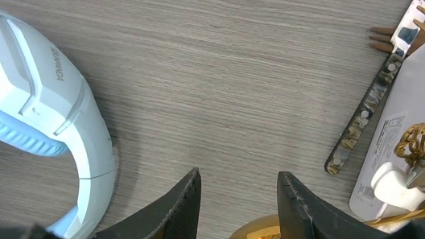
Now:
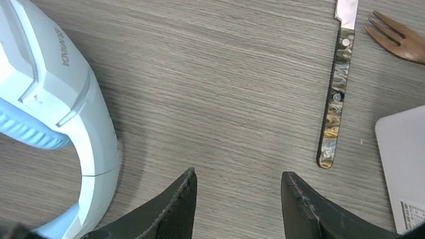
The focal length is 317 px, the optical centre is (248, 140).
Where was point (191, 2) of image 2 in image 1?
[176, 15]
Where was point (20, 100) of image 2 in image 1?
[20, 113]
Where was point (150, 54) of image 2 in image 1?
[140, 65]
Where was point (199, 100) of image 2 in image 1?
[186, 106]
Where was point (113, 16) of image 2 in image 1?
[105, 33]
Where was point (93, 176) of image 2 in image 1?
[89, 179]
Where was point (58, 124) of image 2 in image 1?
[55, 133]
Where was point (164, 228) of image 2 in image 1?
on the gripper
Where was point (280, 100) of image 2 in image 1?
[262, 101]
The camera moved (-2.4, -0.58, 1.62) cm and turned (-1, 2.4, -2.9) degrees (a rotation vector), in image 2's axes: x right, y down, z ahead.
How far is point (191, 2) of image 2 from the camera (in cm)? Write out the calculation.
Same point in image 1: (176, 15)
Lens distortion: small
Without the rotation = (176, 15) rotated by (1, -2.4, 2.9) degrees = (168, 3)
Disparity in x = 168 - 191 = -23 px
Pixels from centre = 168 - 248 = -80 px
Depth = (focal length * move right - pixels from centre * move ahead) / disparity = (317 * (-2.4) - (-80) * 1.62) / (-23) = (-760.8 - (-129.6)) / (-23) = -631.2 / (-23) = 27.4 cm
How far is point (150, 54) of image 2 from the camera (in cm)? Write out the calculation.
Same point in image 1: (140, 65)
Lens distortion: small
Without the rotation = (140, 65) rotated by (1, -2.4, 2.9) degrees = (129, 52)
Disparity in x = 129 - 150 = -21 px
Pixels from centre = 129 - 248 = -119 px
Depth = (focal length * move right - pixels from centre * move ahead) / disparity = (317 * (-2.4) - (-119) * 1.62) / (-21) = (-760.8 - (-192.78)) / (-21) = -568.02 / (-21) = 27.0 cm
